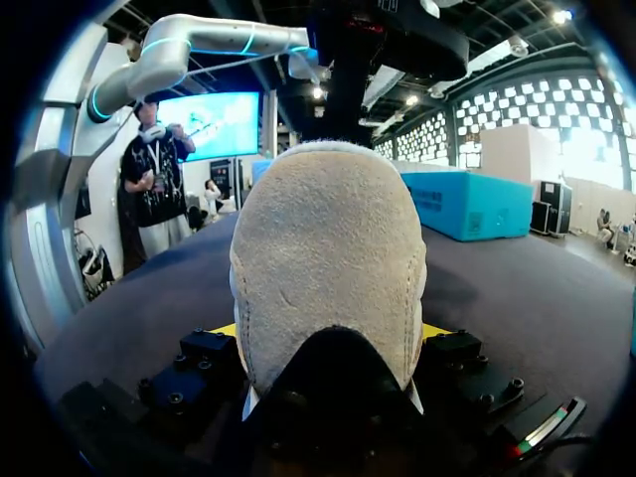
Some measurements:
Is the spot at (x=257, y=215) more than 20 cm from where the picture was taken? Reply YES or NO. NO
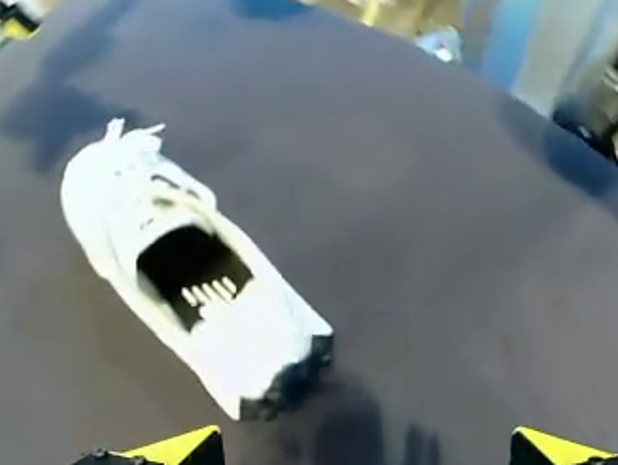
Is the spot at (x=365, y=74) more than 20 cm from where the picture was taken? Reply YES or NO. YES
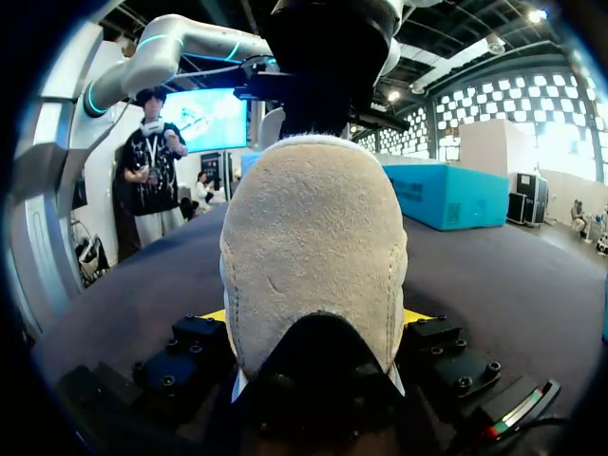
Is the spot at (x=197, y=322) more than 3 cm from where the picture was taken? Reply YES or NO. YES
